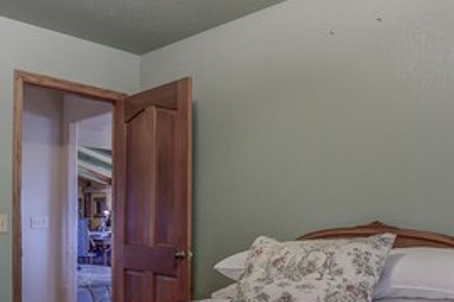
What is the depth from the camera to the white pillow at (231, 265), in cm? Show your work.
Opposite edges: (216, 271), (249, 250)
Physical span parallel to the image plane ≈ 20.9 cm
Span in pixels = √((249 − 216)² + (271 − 250)²) = 39 px
Focal length ≈ 490 px
Depth = focal length × physical span ÷ span in pixels = 490 × 20.9 ÷ 39 = 262.6 cm
